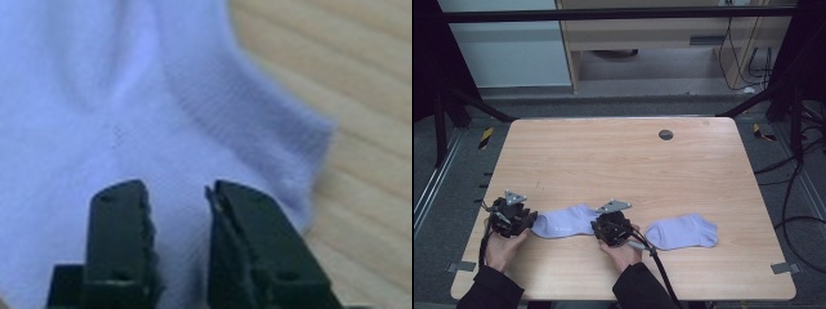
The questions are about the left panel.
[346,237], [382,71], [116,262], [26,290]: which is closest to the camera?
[116,262]

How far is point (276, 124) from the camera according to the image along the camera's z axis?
10.9 centimetres

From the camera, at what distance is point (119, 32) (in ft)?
0.473

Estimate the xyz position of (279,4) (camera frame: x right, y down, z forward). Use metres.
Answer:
(0.018, -0.037, 0.158)

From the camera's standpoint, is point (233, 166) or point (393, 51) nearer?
point (233, 166)

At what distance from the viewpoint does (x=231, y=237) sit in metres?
0.084

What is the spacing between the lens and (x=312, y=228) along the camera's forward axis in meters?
0.122

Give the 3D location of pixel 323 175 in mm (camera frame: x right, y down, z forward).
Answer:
(24, 4, 129)

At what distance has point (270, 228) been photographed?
84mm

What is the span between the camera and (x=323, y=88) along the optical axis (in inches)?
5.61

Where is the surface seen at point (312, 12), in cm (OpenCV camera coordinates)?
(2.5, -3.4, 15.6)

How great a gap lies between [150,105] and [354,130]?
0.145ft

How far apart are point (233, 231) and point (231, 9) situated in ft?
0.285

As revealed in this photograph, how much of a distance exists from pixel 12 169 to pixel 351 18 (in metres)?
0.088

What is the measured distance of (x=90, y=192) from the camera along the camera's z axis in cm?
10.5

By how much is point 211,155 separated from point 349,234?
3.1cm

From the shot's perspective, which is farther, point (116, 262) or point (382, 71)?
point (382, 71)

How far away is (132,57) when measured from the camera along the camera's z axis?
0.469 ft

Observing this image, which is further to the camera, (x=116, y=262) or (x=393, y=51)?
(x=393, y=51)

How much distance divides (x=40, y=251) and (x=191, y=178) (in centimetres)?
2.9

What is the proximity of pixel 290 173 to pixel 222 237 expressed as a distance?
0.108ft

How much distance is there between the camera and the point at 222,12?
0.472 ft

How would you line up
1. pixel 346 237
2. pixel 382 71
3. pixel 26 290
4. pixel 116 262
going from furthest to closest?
pixel 382 71 > pixel 346 237 > pixel 26 290 > pixel 116 262
